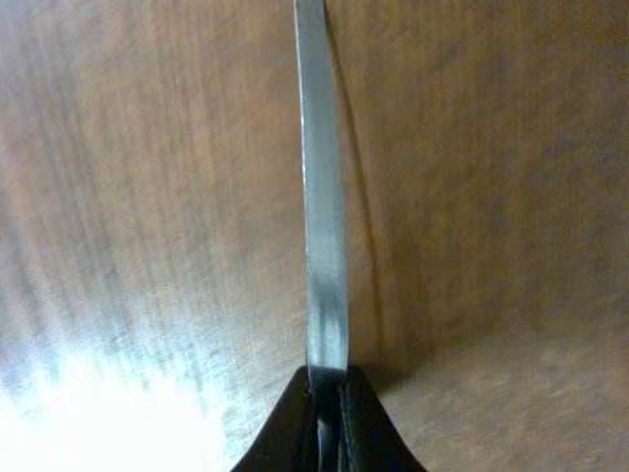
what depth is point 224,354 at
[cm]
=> The camera sees point 224,354 at a depth of 10 cm.
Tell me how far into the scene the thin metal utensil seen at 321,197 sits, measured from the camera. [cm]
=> From the viewpoint of this photo, the thin metal utensil seen at 321,197 is 9 cm away.
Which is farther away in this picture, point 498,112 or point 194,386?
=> In terms of distance to the camera, between point 498,112 and point 194,386 the larger belongs to point 194,386.
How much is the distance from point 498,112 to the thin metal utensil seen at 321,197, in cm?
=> A string stretched from point 498,112 to the thin metal utensil seen at 321,197 would measure 4 cm.
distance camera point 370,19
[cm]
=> Relative to the camera, point 370,19 sits at a depth of 8 cm.
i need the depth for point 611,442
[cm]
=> Seen from the camera, point 611,442 lies at a depth of 10 cm.
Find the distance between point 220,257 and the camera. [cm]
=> The estimated depth of point 220,257 from the camera is 9 cm.
